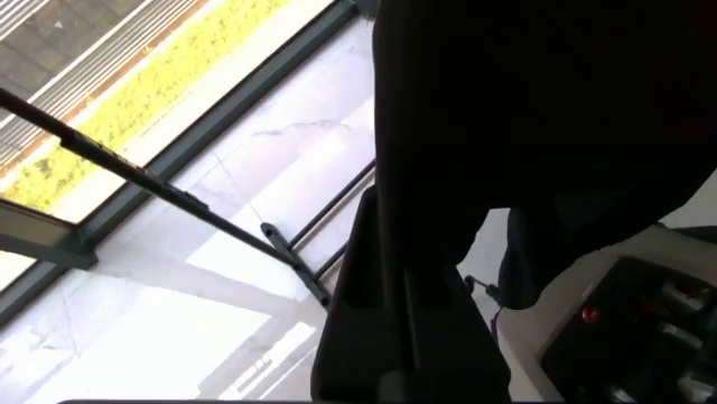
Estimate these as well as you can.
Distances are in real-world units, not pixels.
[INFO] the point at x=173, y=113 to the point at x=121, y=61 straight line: 0.65 metres
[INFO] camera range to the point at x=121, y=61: 3.58 metres
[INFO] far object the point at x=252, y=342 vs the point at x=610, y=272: the point at x=252, y=342
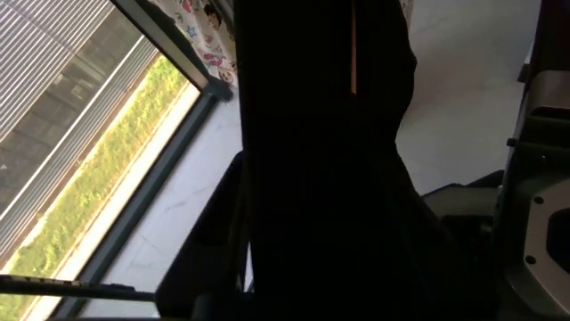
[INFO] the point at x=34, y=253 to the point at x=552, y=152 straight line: 4.49 metres
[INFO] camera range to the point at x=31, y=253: 3.32 metres
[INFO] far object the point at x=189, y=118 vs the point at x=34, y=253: the point at x=34, y=253
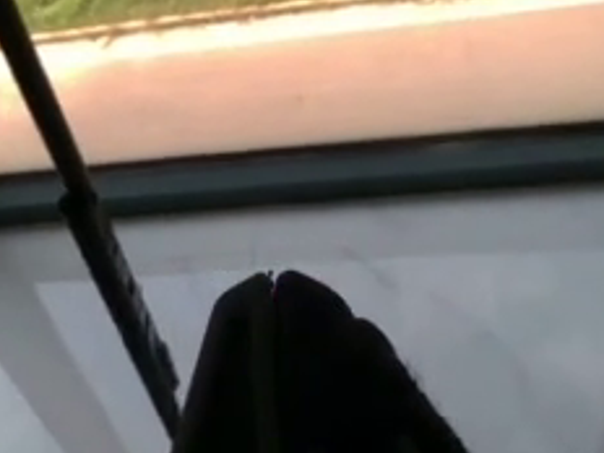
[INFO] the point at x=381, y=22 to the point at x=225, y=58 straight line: 0.22 metres
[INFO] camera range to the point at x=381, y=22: 1.19 metres
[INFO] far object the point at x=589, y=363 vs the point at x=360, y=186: the point at x=360, y=186
